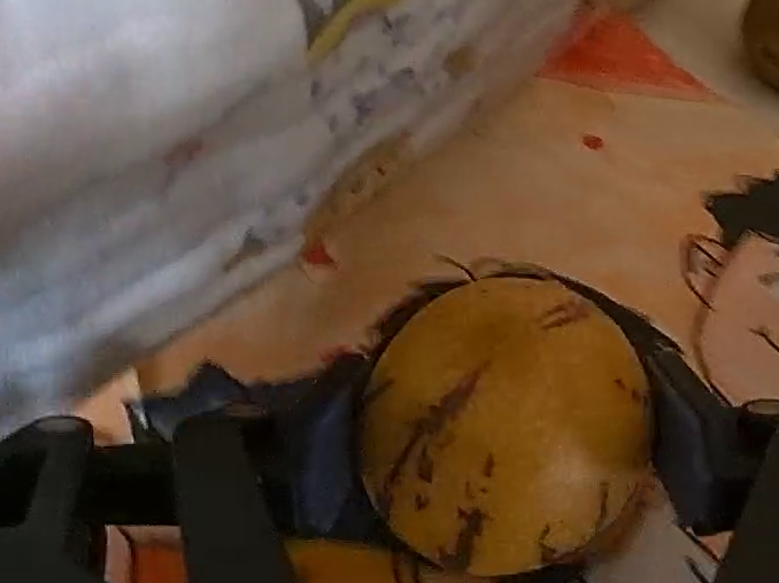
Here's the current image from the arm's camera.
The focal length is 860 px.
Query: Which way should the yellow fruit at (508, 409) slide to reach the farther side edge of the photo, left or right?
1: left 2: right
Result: 1
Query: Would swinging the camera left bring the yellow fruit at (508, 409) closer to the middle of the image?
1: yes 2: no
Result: 2
